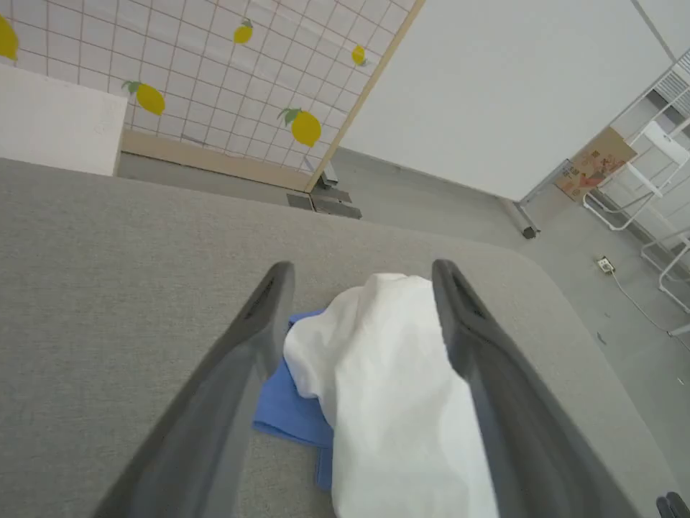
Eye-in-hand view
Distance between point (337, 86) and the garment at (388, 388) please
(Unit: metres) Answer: 0.722 metres
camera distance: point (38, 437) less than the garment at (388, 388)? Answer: yes
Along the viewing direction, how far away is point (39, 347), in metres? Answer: 0.208 metres
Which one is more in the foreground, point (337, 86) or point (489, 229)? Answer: point (337, 86)
